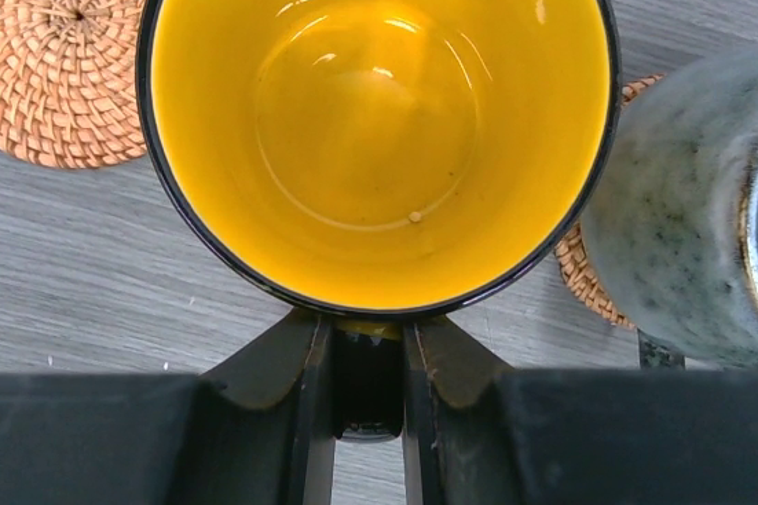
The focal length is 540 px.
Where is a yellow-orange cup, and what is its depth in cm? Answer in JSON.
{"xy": [377, 88], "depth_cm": 14.9}
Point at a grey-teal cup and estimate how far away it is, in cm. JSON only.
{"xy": [714, 227], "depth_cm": 12.1}
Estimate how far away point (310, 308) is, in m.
0.106
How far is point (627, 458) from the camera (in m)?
0.031
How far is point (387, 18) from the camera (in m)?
0.142
